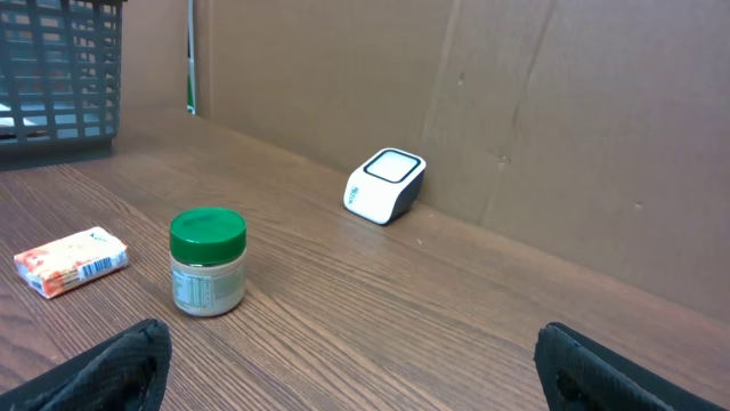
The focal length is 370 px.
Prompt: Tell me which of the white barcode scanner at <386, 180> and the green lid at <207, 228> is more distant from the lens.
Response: white barcode scanner

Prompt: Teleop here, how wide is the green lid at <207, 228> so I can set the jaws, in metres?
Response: 0.062

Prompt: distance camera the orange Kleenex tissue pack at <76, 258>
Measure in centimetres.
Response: 35.4

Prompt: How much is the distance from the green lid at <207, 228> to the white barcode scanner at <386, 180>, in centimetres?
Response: 30.7

